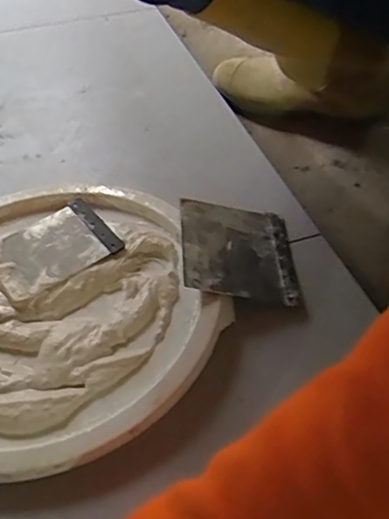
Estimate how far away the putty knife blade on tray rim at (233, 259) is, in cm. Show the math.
Edges: (180, 199), (300, 303)
Real size ~ 14.4 cm
Size in the image = sqrt((300 - 180)**2 + (303 - 199)**2) = 159 px
Focal length ~ 550 px
Distance = focal length * real size / size in the image = 550 * 14.4 / 159 = 49.8 cm
